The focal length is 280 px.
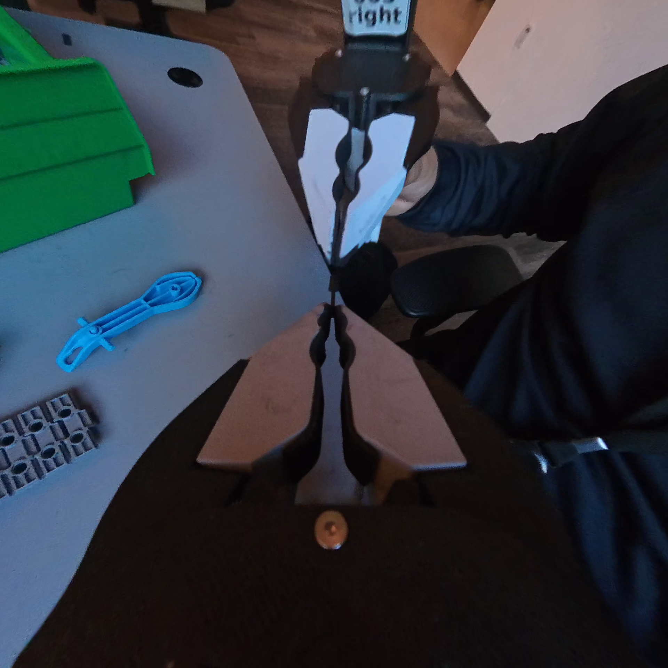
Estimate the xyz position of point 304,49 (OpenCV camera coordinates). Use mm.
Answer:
(-191, -1853, 1826)

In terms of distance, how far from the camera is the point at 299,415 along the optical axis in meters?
0.08

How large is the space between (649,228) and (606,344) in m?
0.08

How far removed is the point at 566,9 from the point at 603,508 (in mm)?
2936

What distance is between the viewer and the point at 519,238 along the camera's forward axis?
1.75 m

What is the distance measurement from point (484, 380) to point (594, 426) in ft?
0.25

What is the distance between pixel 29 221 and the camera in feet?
0.59

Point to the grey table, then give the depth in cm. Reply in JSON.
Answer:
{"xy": [216, 181], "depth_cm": 26.9}

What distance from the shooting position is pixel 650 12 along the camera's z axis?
1.48m

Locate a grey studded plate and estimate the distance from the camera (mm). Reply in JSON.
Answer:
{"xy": [43, 439], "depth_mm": 149}

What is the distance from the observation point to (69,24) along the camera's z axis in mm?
293

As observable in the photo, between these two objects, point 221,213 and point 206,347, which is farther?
point 221,213

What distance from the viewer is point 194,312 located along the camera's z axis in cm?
21.0

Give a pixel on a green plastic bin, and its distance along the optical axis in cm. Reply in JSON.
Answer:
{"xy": [65, 144], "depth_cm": 16.3}

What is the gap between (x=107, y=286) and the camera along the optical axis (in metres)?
0.20

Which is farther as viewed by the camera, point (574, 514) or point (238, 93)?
point (238, 93)

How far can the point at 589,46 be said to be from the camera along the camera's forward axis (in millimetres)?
1701

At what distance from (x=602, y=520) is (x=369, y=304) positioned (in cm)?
53.9

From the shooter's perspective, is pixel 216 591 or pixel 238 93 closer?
pixel 216 591

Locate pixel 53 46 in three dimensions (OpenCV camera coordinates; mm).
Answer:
(-274, -280, 273)
